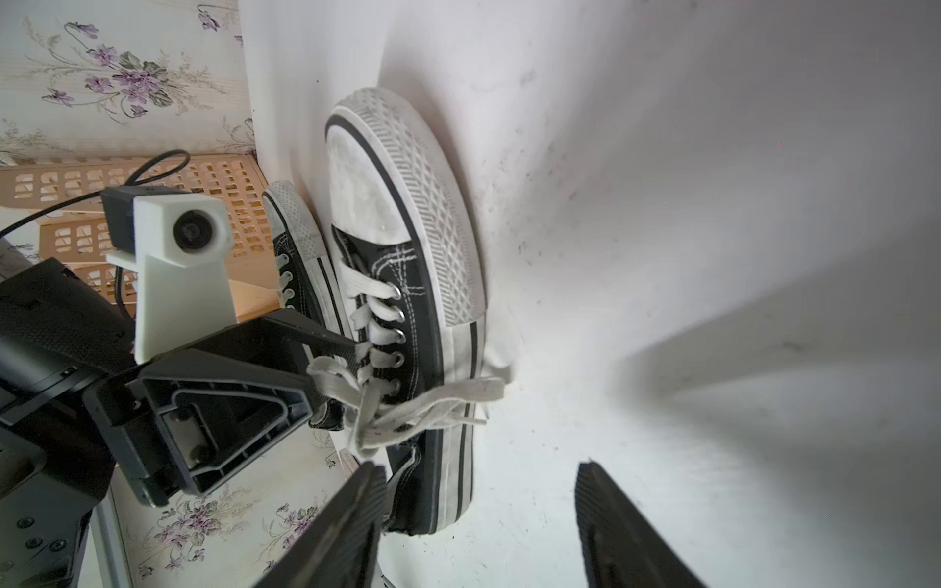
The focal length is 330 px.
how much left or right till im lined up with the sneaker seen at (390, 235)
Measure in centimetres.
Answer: left 3 cm
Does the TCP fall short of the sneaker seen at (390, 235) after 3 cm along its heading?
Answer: yes
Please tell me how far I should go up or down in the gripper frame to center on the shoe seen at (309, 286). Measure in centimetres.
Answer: down 6 cm
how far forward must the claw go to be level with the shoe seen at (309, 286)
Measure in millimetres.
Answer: approx. 235 mm
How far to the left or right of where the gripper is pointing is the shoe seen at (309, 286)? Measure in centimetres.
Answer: left 17 cm
